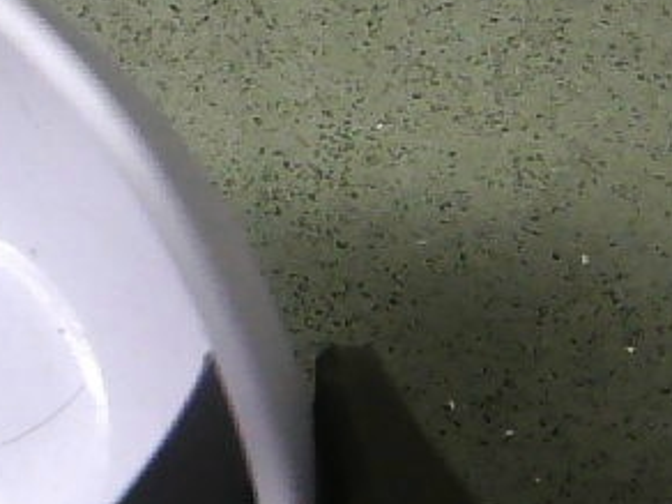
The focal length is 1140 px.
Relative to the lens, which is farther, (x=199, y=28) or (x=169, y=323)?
(x=199, y=28)

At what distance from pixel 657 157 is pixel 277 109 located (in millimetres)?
130

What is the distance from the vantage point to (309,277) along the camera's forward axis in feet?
1.231

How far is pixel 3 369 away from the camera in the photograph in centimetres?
15.6

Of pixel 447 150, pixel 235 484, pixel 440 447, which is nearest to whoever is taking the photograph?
pixel 235 484

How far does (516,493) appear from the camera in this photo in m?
0.357

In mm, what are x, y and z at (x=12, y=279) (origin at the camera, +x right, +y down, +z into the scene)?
(-44, 4, 154)

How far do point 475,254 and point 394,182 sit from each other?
0.036 m

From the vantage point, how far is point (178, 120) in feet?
1.276

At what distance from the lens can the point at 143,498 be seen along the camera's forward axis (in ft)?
0.285

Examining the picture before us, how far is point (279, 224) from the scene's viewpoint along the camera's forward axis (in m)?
0.380

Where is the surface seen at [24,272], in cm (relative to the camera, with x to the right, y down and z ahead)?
(-4.2, 0.3, 15.4)

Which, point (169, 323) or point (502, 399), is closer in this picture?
point (169, 323)

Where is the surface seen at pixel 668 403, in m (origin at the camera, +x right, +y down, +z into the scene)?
(0.103, 0.047, 0.364)

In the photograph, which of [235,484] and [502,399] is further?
[502,399]

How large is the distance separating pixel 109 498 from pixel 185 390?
0.065 feet

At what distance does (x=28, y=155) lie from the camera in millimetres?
145

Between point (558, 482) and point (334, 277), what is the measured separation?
93 millimetres

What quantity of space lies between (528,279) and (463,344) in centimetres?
3.0

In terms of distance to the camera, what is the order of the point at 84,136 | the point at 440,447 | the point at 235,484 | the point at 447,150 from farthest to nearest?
the point at 447,150 > the point at 440,447 > the point at 84,136 > the point at 235,484

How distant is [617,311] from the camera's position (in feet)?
1.222

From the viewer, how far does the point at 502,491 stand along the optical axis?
0.357 metres

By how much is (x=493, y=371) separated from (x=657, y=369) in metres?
0.051
